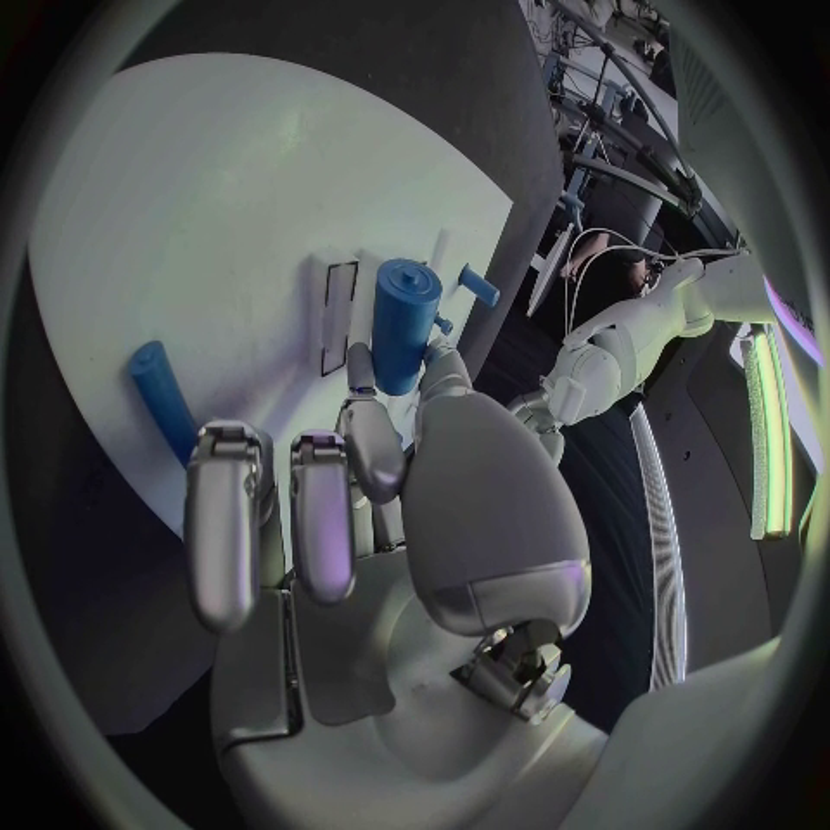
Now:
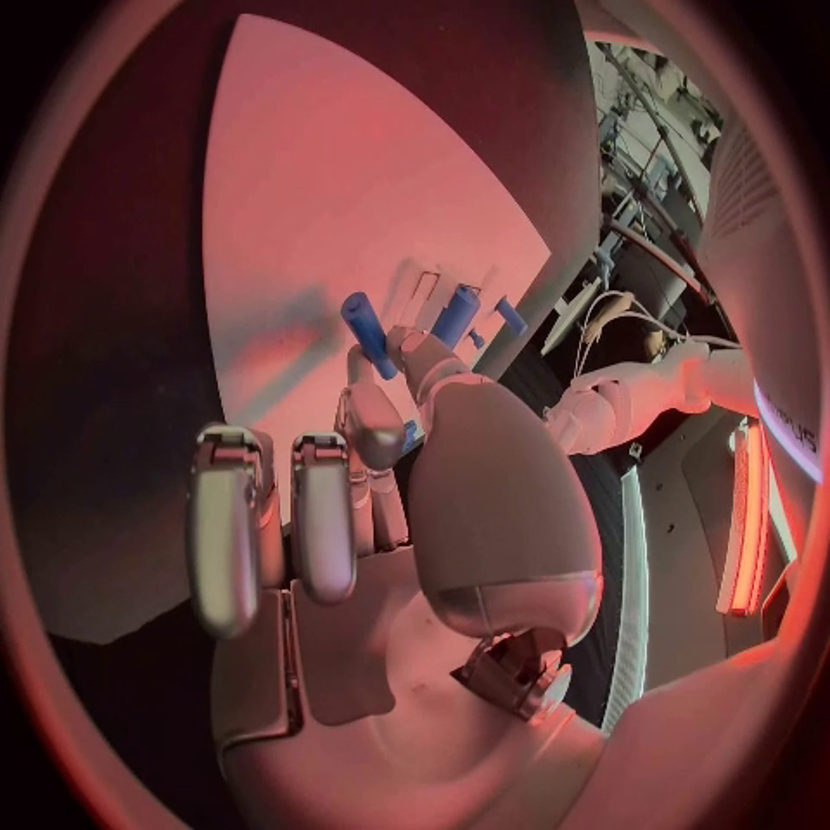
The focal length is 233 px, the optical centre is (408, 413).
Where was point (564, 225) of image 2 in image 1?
[522, 168]
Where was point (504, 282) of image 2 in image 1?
[461, 249]
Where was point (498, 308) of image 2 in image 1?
[463, 281]
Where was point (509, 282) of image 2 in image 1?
[468, 248]
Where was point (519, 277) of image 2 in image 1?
[481, 239]
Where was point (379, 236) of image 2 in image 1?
[253, 247]
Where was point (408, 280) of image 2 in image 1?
[321, 286]
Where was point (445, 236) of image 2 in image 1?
[356, 212]
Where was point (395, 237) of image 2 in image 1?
[278, 240]
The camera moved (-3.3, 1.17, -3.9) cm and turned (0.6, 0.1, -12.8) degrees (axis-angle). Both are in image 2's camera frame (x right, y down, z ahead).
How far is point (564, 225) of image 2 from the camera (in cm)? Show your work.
In image 1: (522, 168)
Lens distortion: too large to triangulate
Estimated depth: about 25.2 cm
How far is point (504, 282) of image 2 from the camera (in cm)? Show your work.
In image 1: (461, 249)
Lens distortion: too large to triangulate
Estimated depth: about 24.2 cm
